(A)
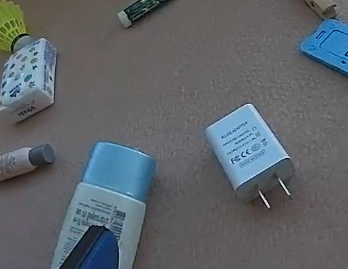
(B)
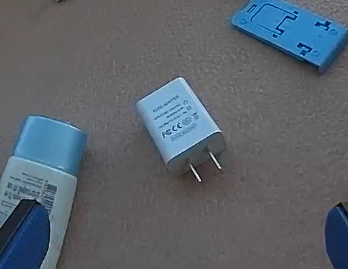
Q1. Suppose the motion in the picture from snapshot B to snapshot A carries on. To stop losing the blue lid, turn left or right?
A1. right

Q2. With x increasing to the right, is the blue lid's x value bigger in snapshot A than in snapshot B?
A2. yes

